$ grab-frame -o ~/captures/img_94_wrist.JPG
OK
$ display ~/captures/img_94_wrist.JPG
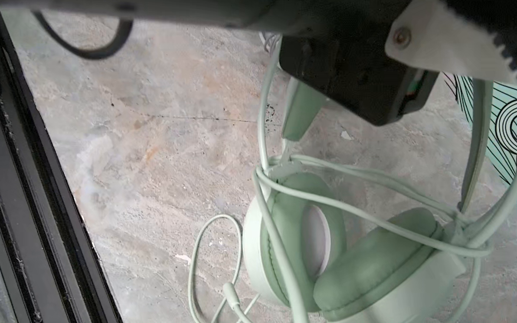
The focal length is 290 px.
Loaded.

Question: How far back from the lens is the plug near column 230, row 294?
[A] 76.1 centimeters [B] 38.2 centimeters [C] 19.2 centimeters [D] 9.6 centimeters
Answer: [B]

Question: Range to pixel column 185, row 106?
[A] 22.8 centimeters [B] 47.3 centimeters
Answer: [B]

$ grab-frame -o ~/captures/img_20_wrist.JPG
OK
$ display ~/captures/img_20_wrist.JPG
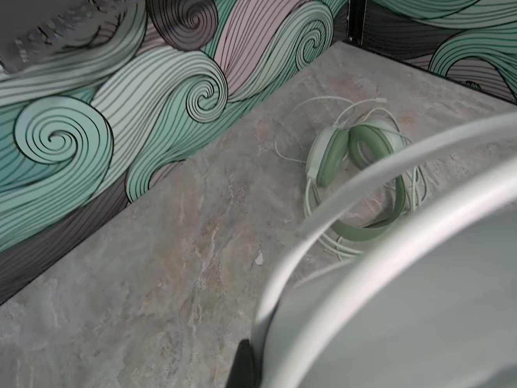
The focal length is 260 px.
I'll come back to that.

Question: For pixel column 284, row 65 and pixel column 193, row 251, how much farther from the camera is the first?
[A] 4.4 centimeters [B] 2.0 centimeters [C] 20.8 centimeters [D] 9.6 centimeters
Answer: [C]

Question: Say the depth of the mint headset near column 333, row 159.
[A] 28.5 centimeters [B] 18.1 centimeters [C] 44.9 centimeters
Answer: [C]

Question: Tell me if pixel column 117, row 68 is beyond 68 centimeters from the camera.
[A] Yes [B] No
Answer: [B]

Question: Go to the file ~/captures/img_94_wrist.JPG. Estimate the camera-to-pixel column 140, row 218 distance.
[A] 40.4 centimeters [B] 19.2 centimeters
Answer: [A]

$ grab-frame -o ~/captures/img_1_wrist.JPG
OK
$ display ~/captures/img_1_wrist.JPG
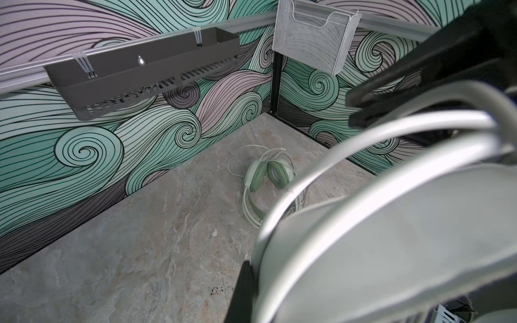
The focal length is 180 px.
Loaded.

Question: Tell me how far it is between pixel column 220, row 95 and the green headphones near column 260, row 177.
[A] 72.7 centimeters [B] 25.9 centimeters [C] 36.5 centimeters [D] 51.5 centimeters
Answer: [C]

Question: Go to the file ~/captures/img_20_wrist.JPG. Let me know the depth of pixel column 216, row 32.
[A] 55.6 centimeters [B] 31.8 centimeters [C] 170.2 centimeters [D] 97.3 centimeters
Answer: [A]

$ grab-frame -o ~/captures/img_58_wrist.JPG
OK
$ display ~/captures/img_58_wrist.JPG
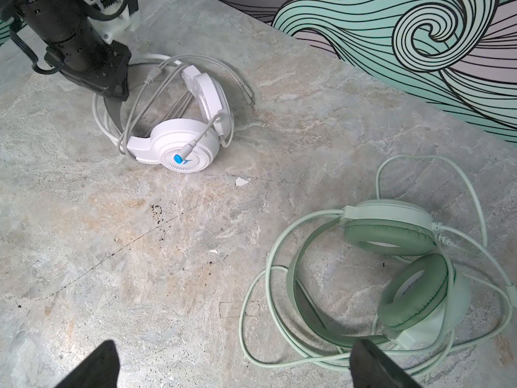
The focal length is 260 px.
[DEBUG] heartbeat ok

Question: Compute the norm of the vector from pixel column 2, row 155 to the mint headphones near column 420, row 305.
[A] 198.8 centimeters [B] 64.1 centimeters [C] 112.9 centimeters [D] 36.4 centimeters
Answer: [B]

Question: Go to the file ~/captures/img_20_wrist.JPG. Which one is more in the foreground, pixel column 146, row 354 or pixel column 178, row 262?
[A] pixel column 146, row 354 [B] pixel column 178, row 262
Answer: [A]

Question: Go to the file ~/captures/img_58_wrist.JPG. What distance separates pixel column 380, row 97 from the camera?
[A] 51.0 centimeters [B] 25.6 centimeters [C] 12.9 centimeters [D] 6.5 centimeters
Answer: [A]

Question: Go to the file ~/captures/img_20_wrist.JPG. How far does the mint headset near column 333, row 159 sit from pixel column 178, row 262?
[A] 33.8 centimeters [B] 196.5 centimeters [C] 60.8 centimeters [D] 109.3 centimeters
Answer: [A]

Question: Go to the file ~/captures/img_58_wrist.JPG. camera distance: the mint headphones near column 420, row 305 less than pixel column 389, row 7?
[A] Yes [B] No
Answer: [A]

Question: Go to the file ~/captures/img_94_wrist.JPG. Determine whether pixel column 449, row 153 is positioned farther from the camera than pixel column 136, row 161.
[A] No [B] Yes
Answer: [B]

